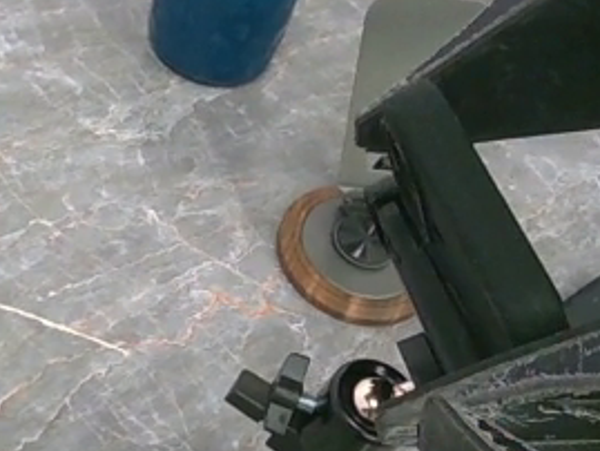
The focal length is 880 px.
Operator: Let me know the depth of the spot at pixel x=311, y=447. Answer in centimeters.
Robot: 21.4cm
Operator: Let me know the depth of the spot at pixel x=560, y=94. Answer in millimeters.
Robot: 219mm
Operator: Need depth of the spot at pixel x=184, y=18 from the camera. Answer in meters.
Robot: 0.519m
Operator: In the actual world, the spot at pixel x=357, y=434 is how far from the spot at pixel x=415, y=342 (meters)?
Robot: 0.025m
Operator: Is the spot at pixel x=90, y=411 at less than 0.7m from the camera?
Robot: Yes
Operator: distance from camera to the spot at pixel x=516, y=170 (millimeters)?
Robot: 586mm
